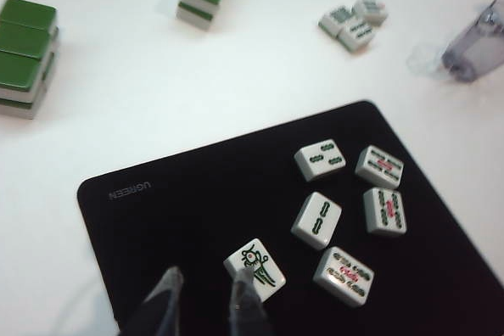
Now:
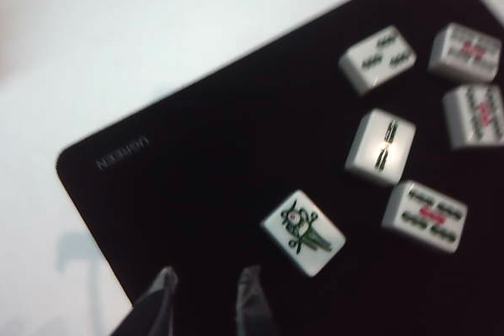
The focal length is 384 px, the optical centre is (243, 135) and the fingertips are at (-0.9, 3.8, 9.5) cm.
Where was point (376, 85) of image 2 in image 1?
[317, 175]
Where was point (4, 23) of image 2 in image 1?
[62, 84]
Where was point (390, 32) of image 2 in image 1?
[330, 143]
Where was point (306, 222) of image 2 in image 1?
[259, 262]
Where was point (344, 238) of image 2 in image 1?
[285, 280]
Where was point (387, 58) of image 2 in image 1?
[326, 158]
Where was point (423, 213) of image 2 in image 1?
[343, 271]
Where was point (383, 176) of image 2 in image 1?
[316, 238]
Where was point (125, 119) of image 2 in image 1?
[138, 165]
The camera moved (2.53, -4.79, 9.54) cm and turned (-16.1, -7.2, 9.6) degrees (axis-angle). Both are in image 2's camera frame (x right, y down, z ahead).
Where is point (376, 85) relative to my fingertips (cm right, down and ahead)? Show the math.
Match in image 1: (317, 175)
Lens distortion: small
Without the rotation = (317, 175) rotated by (16.1, 7.2, -9.6) degrees = (367, 48)
Shift in y = 48 - 85 = -37 px
Pixels from centre = 48 - 135 = -87 px
Depth = (focal length * move down - pixels from centre * move ahead) / shift = (384 * (-4.79) - (-87) * 9.54) / (-37) = (-1839.36 - (-829.98)) / (-37) = -1009.38 / (-37) = 27.3 cm
Right of the camera = (x - centre x) * depth / focal length = (376 - 243) * 27.3 / 384 = 9.5 cm
Down from the camera = (y - centre y) * depth / focal length = (85 - 135) * 27.3 / 384 = -3.6 cm
From the fingertips = (right, down, depth) - fingertips = (9.5, -3.6, 27.3) - (-0.9, 3.8, 9.5) = (10.4, -7.4, 17.8) cm
Would the fingertips close on that exact spot? no
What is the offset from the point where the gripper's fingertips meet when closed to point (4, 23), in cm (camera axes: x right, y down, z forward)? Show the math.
Match in image 1: (62, 84)
Lens distortion: small
Without the rotation = (62, 84) rotated by (16.1, 7.2, -9.6) degrees = (93, 2)
Shift in x = 93 - 4 = 89 px
Pixels from centre = 93 - 243 = -150 px
Depth = (focal length * move right - pixels from centre * move ahead) / shift = (384 * 2.53 - (-150) * 9.54) / 89 = (971.52 - (-1431)) / 89 = 2402.52 / 89 = 27.0 cm
Right of the camera: about -16.6 cm
Down from the camera: about -7.8 cm
From the fingertips = (right, down, depth) - fingertips = (-16.6, -7.8, 27.0) - (-0.9, 3.8, 9.5) = (-15.7, -11.6, 17.5) cm
Would the fingertips close on that exact spot? no
